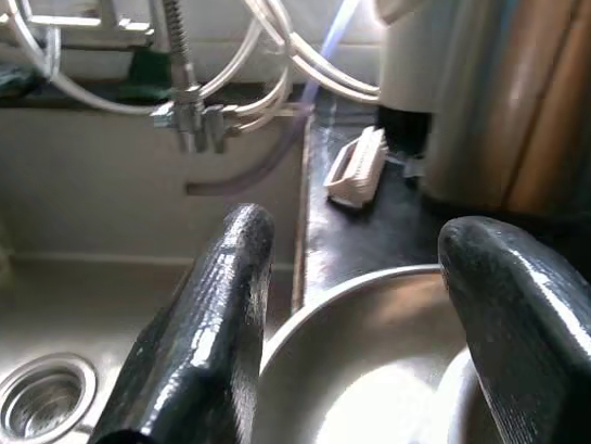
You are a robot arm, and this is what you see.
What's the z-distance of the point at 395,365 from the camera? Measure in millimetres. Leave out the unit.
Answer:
202
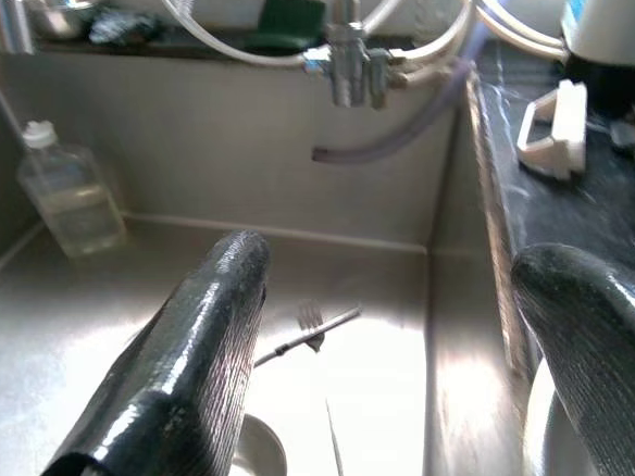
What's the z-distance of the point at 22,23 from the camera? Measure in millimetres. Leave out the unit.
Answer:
274
